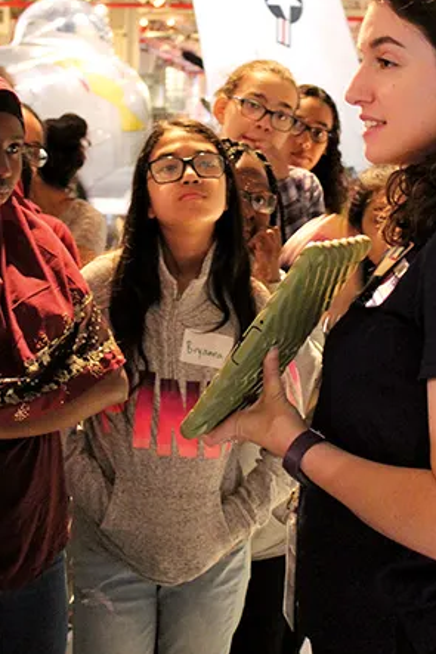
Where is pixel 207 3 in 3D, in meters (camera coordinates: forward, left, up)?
(6.66, 0.06, 1.86)

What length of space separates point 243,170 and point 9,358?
102 centimetres

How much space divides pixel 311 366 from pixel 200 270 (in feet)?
1.13

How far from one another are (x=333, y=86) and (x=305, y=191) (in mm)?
4449

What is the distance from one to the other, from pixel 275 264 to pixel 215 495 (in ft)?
2.28

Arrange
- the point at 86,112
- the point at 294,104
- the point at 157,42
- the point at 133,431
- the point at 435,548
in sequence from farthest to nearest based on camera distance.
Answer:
the point at 157,42, the point at 86,112, the point at 294,104, the point at 133,431, the point at 435,548

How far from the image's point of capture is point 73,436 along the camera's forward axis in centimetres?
212

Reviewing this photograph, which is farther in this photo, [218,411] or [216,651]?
[216,651]

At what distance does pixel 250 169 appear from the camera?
2629 mm

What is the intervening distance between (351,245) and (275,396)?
0.18 metres

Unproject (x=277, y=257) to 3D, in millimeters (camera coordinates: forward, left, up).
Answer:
(2602, -132, 155)

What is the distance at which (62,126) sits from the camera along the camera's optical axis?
158 inches

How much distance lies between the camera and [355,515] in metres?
1.29

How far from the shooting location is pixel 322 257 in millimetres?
1202

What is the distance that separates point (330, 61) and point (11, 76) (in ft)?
6.77

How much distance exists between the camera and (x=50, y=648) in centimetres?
185

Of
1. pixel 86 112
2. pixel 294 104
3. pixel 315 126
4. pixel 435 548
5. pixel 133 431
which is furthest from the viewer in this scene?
pixel 86 112

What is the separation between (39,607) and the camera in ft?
5.97

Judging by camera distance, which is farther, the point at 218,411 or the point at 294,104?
the point at 294,104

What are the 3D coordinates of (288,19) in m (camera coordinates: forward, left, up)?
(7.28, -0.45, 1.94)

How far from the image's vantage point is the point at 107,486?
2080 mm

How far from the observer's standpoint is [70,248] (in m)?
2.07
